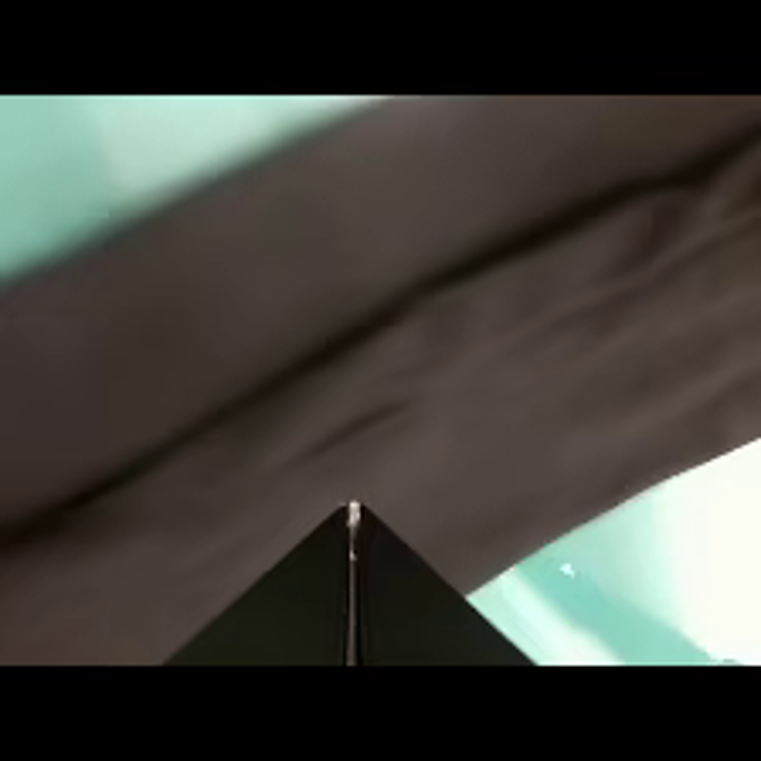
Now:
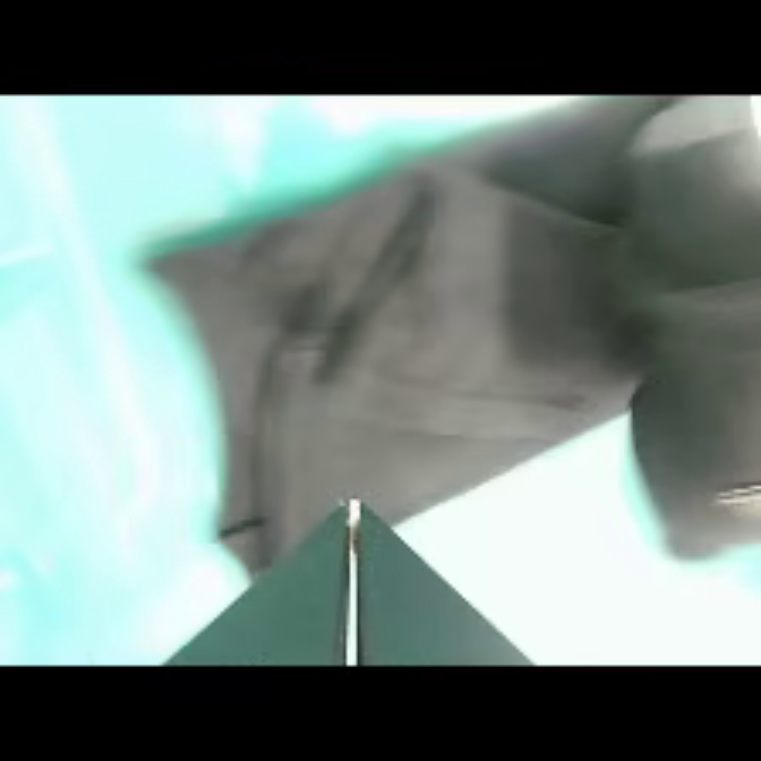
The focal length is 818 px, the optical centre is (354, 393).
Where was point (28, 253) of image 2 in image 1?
out of view
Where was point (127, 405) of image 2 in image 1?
out of view
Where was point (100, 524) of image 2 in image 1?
out of view
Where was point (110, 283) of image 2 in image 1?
out of view
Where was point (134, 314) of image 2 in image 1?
out of view
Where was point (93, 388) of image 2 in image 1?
out of view
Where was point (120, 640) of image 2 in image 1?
out of view
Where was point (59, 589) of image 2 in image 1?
out of view
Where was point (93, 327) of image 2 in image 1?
out of view
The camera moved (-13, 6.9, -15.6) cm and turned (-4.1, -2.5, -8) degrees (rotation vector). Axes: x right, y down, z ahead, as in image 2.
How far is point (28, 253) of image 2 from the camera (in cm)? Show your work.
Same point in image 1: out of view, so can't triangulate
Depth: about 30.1 cm
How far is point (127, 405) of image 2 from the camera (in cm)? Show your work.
Same point in image 1: out of view, so can't triangulate
Depth: about 33.4 cm
